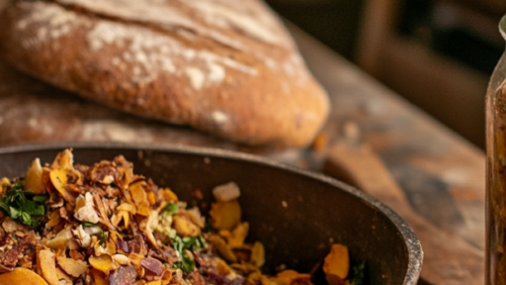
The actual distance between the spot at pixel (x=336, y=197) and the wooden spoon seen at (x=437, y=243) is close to 7.5cm.
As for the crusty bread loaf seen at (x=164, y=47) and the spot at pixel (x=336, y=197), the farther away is the crusty bread loaf seen at (x=164, y=47).
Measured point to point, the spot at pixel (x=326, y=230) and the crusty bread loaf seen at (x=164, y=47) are 14.3cm apart.
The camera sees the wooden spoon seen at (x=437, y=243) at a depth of 57.9cm.
